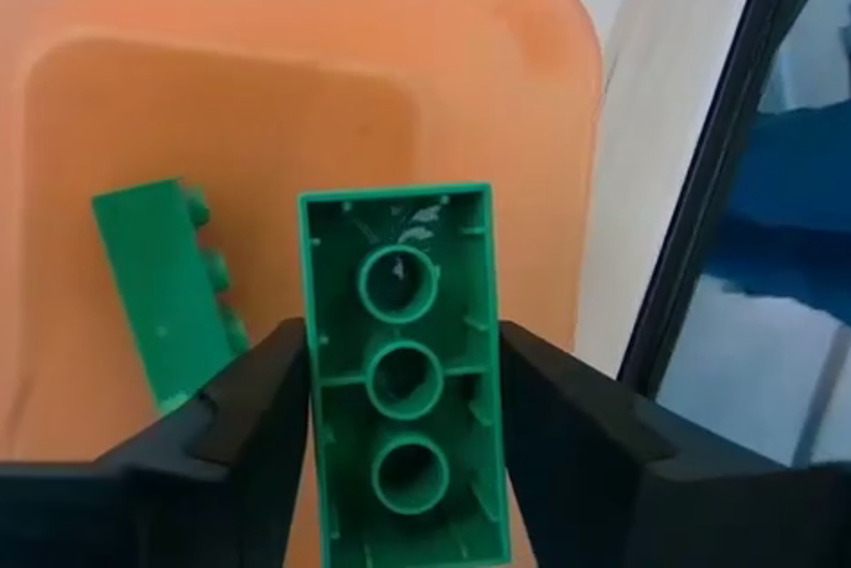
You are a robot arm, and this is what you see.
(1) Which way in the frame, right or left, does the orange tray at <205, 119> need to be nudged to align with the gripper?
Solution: Right
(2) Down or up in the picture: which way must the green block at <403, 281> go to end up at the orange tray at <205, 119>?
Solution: Up
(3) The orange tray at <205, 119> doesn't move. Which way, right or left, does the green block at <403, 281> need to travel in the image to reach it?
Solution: Left
